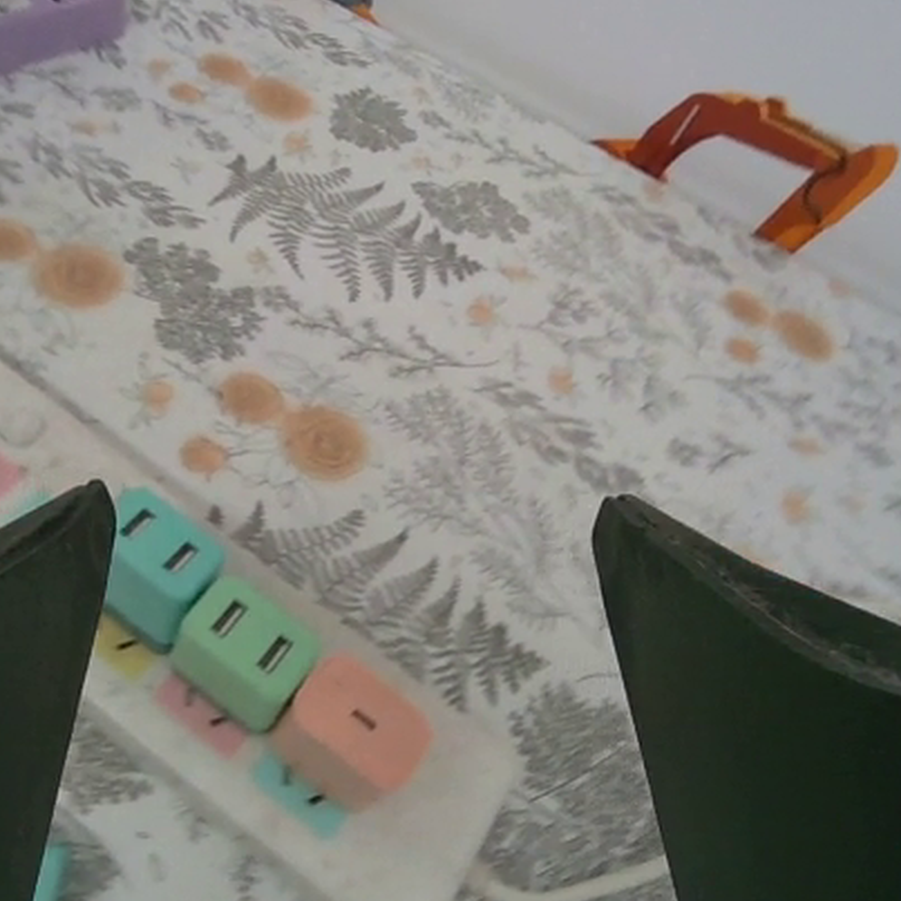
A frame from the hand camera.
Using the salmon plug at (354, 725) as the origin, is the white power strip at (12, 416) up or down along the image's vertical axis? Return JSON.
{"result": "up"}
Going by the photo, to move the white power strip at (12, 416) to where the salmon plug at (354, 725) is, would you go right or left? Return JSON.
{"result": "right"}
